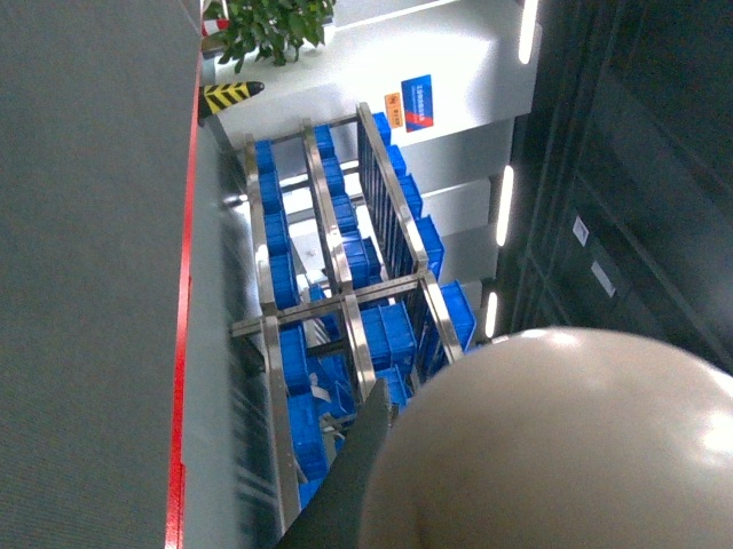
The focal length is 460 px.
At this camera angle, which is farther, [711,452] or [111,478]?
[111,478]

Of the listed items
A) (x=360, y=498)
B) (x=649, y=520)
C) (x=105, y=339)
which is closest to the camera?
(x=649, y=520)

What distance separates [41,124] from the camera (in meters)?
0.389

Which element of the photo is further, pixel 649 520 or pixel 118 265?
pixel 118 265

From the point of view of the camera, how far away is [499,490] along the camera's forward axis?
6.5 centimetres

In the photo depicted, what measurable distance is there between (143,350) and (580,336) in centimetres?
45.6

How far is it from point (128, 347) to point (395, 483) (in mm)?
418

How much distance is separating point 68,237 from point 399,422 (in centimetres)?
39.9

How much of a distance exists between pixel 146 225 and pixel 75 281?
0.561 ft

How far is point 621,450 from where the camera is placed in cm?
6.3

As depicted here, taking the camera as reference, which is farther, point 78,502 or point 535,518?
point 78,502

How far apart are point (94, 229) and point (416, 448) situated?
0.444m

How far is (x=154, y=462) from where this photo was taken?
1.346 feet

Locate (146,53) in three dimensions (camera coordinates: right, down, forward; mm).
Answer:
(-349, -348, 688)

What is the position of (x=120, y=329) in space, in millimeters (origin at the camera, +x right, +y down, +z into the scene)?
(-235, 43, 418)

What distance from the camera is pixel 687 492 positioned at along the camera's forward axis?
0.058 m

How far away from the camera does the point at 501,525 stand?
0.063 meters

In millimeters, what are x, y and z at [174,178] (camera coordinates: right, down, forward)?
(-294, -152, 665)

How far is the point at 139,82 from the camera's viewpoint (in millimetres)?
630

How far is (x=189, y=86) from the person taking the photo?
2.861 ft

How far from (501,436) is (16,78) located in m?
0.477

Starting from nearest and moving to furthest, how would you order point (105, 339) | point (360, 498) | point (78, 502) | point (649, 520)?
1. point (649, 520)
2. point (360, 498)
3. point (78, 502)
4. point (105, 339)

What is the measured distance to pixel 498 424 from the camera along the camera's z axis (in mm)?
71
